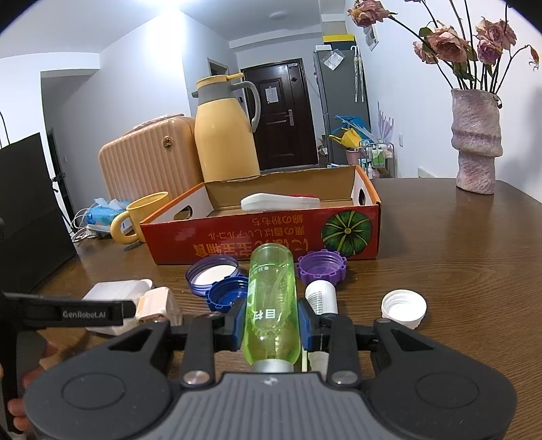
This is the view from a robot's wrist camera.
Prompt: Assess if the spot at pixel (334,86) is at a larger distance from the camera than the spot at pixel (279,390). Return a boolean.
Response: True

Prompt: If you measured from the camera, would the spot at pixel (208,254) or the spot at pixel (381,198) be closer?
Response: spot at pixel (208,254)

Prompt: Compute the depth of the spot at pixel (294,159) in camera coordinates. [inches] Roughly is fine. Number only.
Response: 180

Prompt: Quick one: depth of the spot at pixel (282,350) (inches)? Roughly is fine. Number only.
Response: 4

Prompt: What's the depth of the spot at pixel (267,54) in this frame (inches)? Roughly is fine. Number only.
Response: 145

Prompt: Could you work out the distance between the spot at pixel (334,86) and the spot at pixel (279,390) (inches)? Roughly is fine. Number only.
Response: 124

Prompt: How far is the spot at pixel (381,198) located from the spot at pixel (208,254) (inches)? Roughly is fine. Number only.
Response: 14

